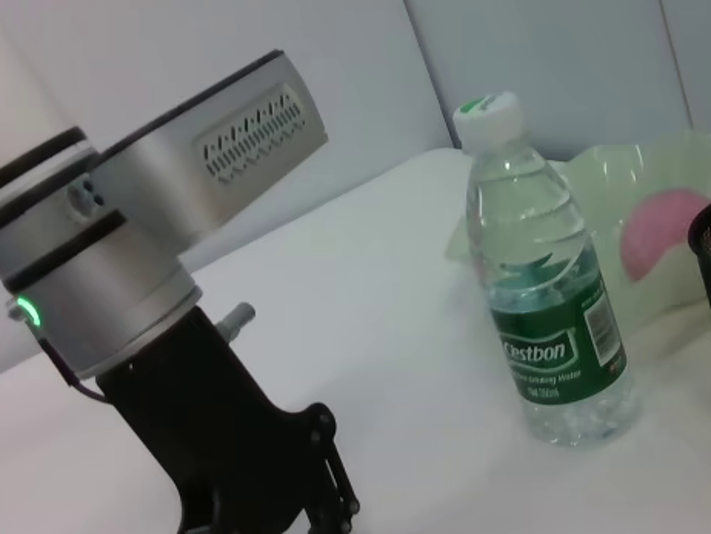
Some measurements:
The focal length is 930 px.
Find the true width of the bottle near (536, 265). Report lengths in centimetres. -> Around 5.7 centimetres
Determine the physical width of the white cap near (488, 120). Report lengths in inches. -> Around 1.2 inches
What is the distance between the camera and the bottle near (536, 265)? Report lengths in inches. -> Around 17.2 inches
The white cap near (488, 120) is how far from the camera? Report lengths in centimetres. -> Around 41.9 centimetres
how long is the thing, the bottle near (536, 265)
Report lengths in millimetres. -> Around 180 millimetres
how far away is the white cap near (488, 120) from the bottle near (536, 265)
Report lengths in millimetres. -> Around 73 millimetres
